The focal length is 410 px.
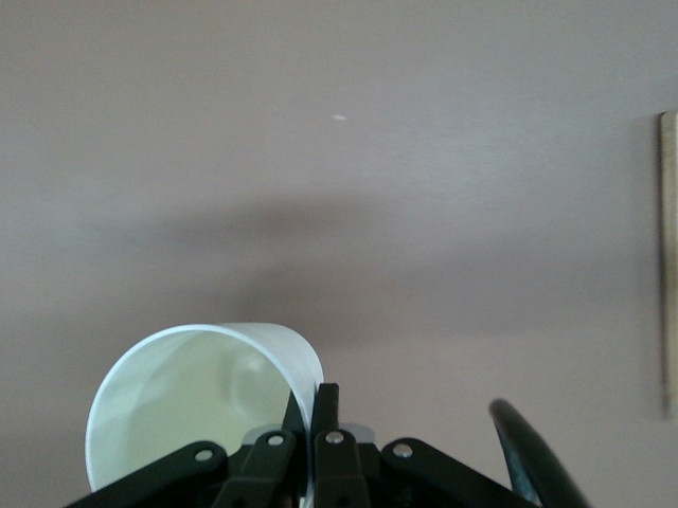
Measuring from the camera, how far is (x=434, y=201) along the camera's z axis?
1.001ft

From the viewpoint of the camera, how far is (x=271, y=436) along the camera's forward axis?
0.12m

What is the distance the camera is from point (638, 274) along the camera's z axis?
0.30m

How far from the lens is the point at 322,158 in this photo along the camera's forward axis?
1.002 ft

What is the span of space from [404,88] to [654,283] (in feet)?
0.77

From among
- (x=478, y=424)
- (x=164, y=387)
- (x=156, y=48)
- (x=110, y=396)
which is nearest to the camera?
(x=110, y=396)

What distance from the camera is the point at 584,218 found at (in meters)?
0.30

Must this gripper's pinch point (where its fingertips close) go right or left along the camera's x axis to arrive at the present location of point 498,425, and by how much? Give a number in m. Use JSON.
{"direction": "right", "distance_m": 0.055}

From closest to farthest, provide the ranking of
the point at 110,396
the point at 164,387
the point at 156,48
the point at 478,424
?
the point at 110,396 → the point at 164,387 → the point at 156,48 → the point at 478,424

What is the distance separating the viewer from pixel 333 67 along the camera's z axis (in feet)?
0.97

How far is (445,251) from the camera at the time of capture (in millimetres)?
310

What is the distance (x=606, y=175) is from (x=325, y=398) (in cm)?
27.0

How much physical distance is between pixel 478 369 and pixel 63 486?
380 millimetres

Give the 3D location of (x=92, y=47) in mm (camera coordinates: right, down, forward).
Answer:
(-186, -156, 303)

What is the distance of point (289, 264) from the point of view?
12.59 inches

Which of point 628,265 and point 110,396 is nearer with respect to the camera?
point 110,396

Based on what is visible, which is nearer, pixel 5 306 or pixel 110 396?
pixel 110 396

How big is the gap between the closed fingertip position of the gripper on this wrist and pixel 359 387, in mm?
177

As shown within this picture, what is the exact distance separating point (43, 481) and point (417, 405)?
0.34 meters

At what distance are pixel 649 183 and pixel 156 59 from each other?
0.37 m

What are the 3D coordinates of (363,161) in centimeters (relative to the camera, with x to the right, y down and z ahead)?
(1.7, -7.0, 30.4)

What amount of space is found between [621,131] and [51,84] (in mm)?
423

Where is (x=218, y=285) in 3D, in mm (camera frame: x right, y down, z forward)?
(-98, 24, 326)

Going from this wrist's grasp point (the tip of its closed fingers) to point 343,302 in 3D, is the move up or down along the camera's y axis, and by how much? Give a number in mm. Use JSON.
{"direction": "up", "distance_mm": 23}

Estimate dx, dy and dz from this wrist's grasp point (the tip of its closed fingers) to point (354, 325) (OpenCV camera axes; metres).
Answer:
(0.021, -0.005, 0.161)

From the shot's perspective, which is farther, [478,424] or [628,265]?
[478,424]

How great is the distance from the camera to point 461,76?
0.29 m
